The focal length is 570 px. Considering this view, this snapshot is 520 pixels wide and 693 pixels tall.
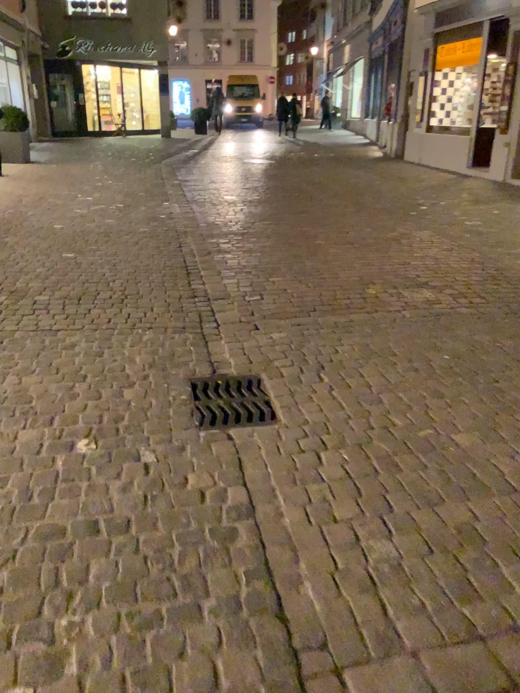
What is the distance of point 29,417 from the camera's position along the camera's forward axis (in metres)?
2.46

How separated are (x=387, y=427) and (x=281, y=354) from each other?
901mm

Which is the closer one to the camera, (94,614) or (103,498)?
(94,614)

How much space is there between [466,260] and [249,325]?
237cm

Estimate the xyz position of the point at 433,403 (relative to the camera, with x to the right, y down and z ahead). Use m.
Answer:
(0.80, 0.30, 2.65)

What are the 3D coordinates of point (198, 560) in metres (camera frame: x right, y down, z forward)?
(-0.18, 0.67, 1.73)

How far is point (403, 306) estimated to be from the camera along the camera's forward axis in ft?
12.9

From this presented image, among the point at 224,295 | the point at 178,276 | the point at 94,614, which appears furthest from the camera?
the point at 178,276

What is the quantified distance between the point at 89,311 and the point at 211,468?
1.92m

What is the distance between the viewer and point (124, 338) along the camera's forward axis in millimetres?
3328

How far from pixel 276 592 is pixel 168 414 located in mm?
1092

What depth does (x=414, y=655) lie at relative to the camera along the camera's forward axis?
145cm

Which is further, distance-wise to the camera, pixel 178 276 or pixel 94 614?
pixel 178 276

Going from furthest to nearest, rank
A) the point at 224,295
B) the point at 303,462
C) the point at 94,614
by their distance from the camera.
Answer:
the point at 224,295, the point at 303,462, the point at 94,614

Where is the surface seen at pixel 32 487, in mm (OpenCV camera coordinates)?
(-793, 520, 2012)

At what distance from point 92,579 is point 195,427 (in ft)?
2.96

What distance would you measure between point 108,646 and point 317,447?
1.13m

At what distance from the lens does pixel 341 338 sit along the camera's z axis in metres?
3.40

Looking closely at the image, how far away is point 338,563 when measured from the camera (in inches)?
68.2

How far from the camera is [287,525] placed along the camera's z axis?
6.21ft

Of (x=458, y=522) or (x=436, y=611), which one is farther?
(x=458, y=522)

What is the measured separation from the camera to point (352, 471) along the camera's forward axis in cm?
217

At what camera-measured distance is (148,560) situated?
172 cm
